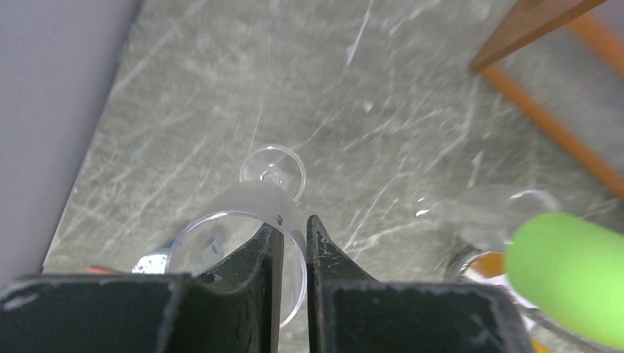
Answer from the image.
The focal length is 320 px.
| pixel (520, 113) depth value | 0.464 m |
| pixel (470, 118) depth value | 0.456 m |
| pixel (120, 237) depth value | 0.404 m |
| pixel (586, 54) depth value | 0.475 m |
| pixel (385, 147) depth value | 0.442 m |
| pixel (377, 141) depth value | 0.441 m |
